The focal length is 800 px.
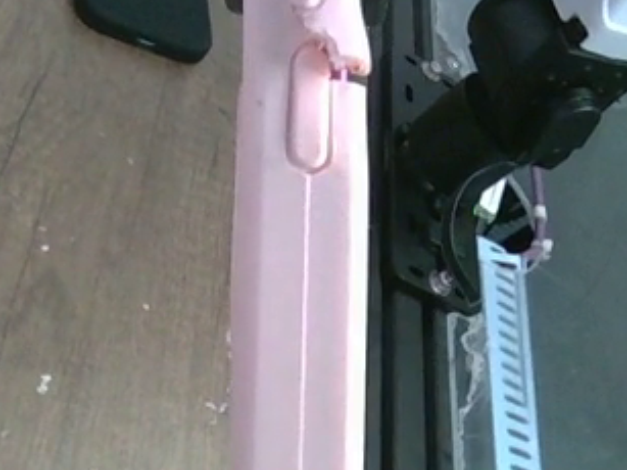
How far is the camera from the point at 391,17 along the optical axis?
0.601 metres

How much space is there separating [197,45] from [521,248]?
0.841 ft

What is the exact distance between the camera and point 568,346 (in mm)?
534

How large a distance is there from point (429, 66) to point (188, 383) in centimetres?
32.4

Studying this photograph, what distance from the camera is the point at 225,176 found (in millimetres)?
421

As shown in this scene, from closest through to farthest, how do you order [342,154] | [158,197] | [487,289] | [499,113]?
1. [342,154]
2. [158,197]
3. [499,113]
4. [487,289]

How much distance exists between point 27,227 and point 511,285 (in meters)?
0.317

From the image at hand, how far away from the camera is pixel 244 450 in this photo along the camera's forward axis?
7.5cm

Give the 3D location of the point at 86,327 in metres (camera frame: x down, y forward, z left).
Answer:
(0.039, 0.328, 0.094)

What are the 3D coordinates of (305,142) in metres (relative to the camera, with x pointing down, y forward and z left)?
(-0.009, 0.079, 0.001)

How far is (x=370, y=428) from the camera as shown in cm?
39.4

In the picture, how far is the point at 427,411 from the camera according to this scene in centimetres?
42.5

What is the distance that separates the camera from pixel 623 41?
1.293 feet

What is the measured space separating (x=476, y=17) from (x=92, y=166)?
0.224 meters

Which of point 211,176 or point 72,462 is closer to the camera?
point 72,462

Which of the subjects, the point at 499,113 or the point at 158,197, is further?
the point at 499,113

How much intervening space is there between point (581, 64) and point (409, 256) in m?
0.136

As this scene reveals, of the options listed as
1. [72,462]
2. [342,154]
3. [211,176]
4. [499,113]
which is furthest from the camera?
[499,113]

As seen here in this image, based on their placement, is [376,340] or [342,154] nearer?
[342,154]

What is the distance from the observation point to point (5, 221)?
330 mm

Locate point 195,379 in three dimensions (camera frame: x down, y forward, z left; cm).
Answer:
(6.3, 34.7, 5.2)

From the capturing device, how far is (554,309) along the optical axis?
0.544 meters

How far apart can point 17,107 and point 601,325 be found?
1.365 ft
